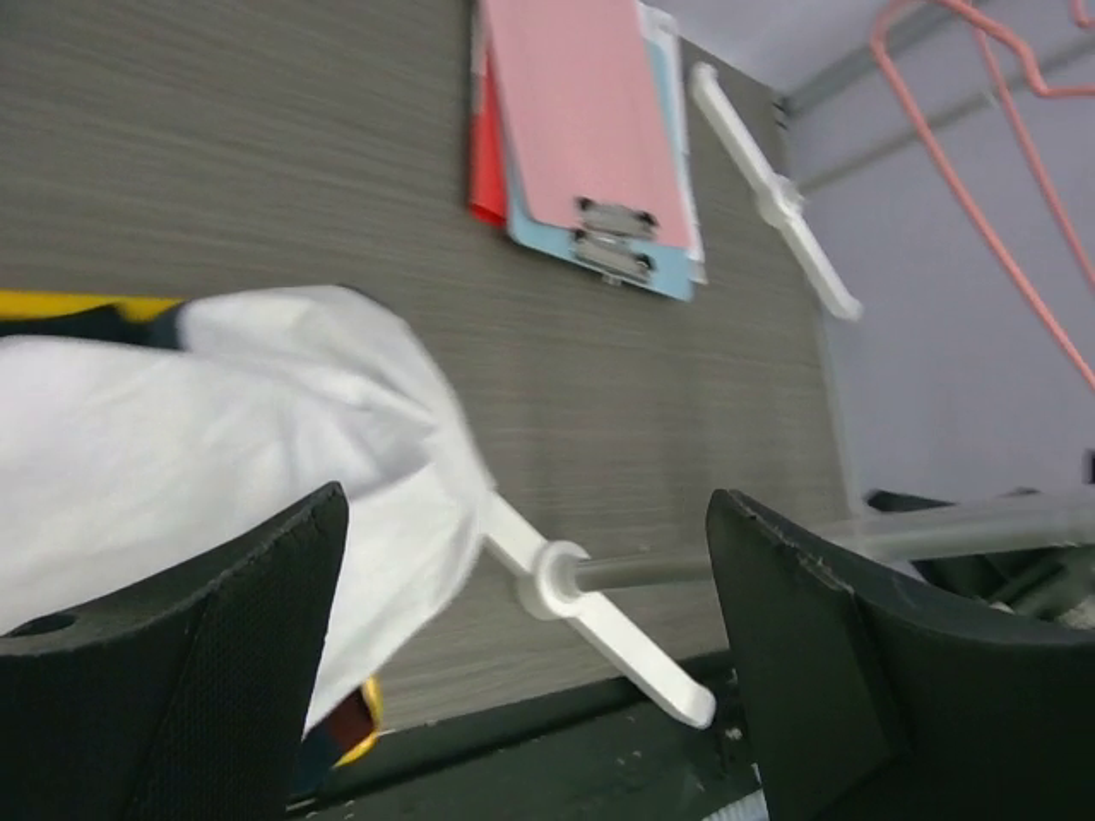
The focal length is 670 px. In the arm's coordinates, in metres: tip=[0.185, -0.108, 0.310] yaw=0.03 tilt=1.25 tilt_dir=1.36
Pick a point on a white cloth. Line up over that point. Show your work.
White cloth: pixel (142, 457)
Spot straight below the gripper: (230, 572)
Error right in the picture: about -0.061 m
Error up in the picture: about 0.039 m
Picture right, in the arm's axes = (cos(yaw), sin(yaw)) = (cos(0.03), sin(0.03)) = (1.000, 0.030)
Picture up, in the arm's axes = (-sin(yaw), cos(yaw)) = (-0.030, 1.000)
Move = error right * picture right + error up * picture up = -0.061 * (1.000, 0.030) + 0.039 * (-0.030, 1.000) = (-0.062, 0.037) m
Goal = tip + move = (0.185, -0.108) + (-0.062, 0.037) = (0.123, -0.071) m
Distance to move = sqrt((-0.062)^2 + 0.037^2) = 0.072 m
Lined up before moving (within 0.02 m)? 0.072 >= 0.02, so no
